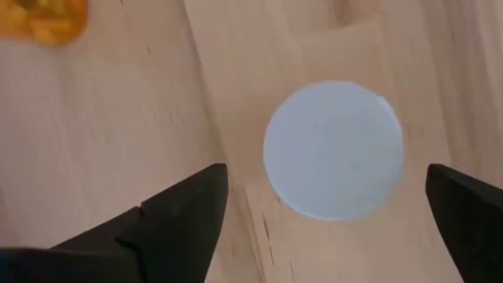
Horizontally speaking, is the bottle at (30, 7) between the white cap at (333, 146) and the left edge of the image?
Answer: Yes
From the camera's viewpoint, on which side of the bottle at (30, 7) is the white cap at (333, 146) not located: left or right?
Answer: Left
